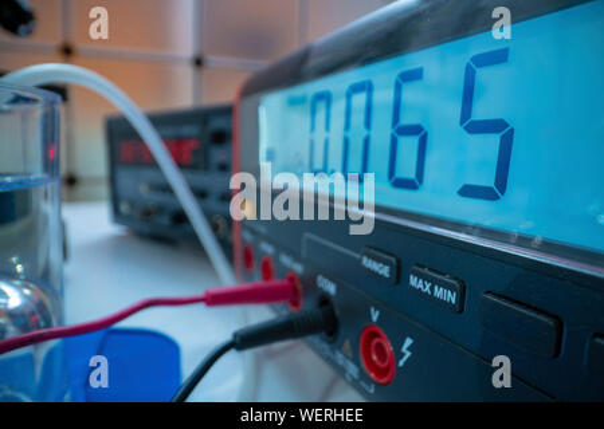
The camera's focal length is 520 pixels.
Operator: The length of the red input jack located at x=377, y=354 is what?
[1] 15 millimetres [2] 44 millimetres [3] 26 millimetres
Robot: 1
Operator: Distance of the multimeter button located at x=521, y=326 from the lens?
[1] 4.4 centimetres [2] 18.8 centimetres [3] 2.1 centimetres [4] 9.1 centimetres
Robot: 4
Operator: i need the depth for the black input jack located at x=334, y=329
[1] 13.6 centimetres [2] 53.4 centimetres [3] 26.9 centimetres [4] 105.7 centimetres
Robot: 1
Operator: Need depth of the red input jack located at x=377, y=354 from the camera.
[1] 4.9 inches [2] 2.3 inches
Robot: 1
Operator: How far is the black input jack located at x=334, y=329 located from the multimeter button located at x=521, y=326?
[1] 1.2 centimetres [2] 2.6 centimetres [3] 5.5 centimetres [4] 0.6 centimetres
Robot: 3
